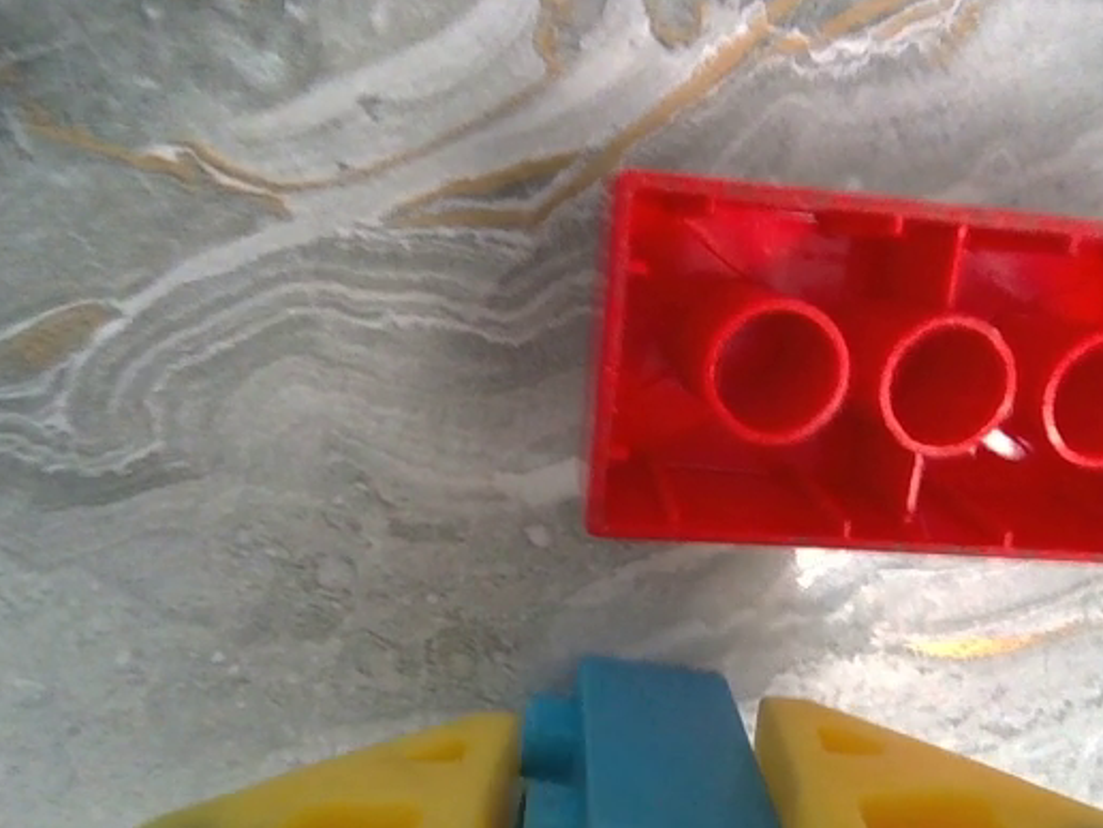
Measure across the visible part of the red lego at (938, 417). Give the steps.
Physical size ≈ 3.1 cm
Opposite edges: (928, 550), (956, 205)
Size in the image = √((956 - 928)² + (550 - 205)²) = 346 px
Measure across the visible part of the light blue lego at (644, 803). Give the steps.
Physical size ≈ 2.2 cm
Opposite edges: (524, 803), (770, 803)
Size in the image = 770 - 524 = 246 px
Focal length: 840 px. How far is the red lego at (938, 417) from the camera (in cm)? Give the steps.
Distance from the camera = focal length · physical size / size in the image = 840 · 3.1 / 346 = 7.5 cm
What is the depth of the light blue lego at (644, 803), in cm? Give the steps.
Distance from the camera = focal length · physical size / size in the image = 840 · 2.2 / 246 = 7.5 cm
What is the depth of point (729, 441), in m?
0.095
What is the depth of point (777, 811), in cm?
7.4
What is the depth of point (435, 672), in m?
0.103
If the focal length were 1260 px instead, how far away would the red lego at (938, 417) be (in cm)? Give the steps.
Distance from the camera = focal length · physical size / size in the image = 1260 · 3.1 / 346 = 11.3 cm
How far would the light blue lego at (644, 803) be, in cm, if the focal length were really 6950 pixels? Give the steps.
Distance from the camera = focal length · physical size / size in the image = 6950 · 2.2 / 246 = 62.2 cm
